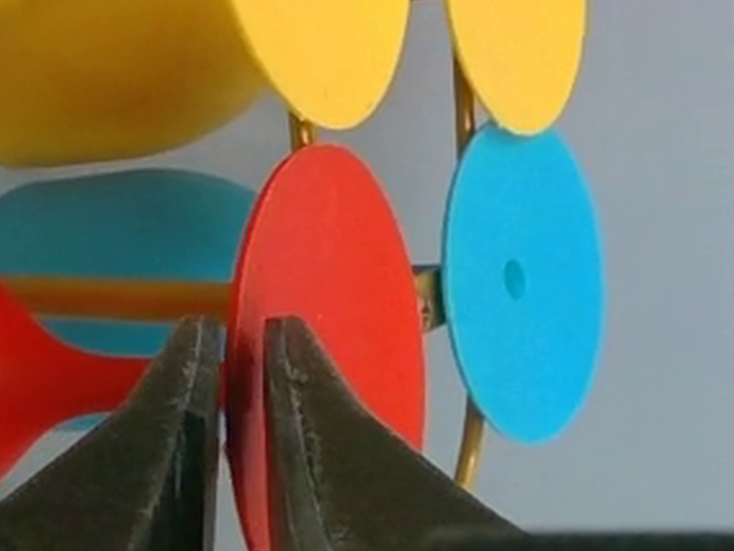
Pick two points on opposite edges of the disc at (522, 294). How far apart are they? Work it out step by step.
Real span: about 6.9 cm
Opposite edges: (522, 137), (522, 441)
Span in pixels = 441 - 137 = 304 px
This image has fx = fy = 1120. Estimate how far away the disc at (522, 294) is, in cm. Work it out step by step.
Depth = focal length * real span / span in pixels = 1120 * 6.9 / 304 = 25.4 cm
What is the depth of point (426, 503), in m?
0.08
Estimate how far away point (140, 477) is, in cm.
9.0
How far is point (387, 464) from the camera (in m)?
0.09
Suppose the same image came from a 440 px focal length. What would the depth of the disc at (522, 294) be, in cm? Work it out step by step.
Depth = focal length * real span / span in pixels = 440 * 6.9 / 304 = 10.0 cm
